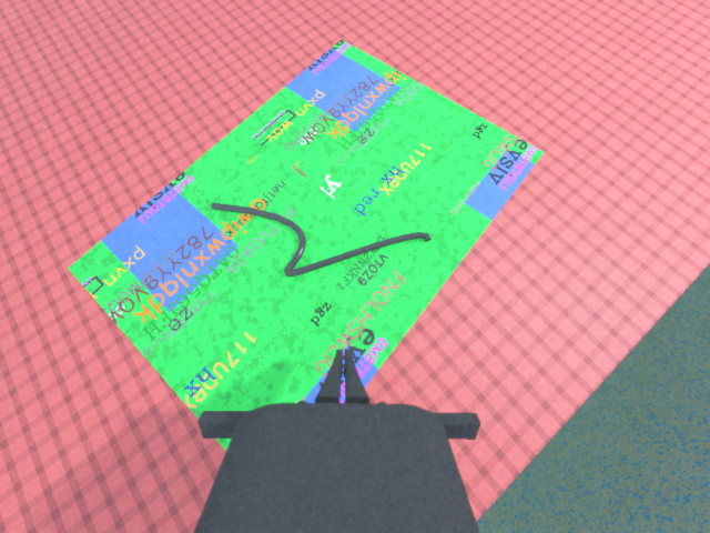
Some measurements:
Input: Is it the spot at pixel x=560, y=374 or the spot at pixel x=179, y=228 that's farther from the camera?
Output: the spot at pixel x=179, y=228
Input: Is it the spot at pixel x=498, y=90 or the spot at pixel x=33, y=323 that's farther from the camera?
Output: the spot at pixel x=498, y=90
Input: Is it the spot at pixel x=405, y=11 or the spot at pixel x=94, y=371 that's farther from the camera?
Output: the spot at pixel x=405, y=11
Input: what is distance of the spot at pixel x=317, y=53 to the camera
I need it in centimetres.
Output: 31.2 centimetres
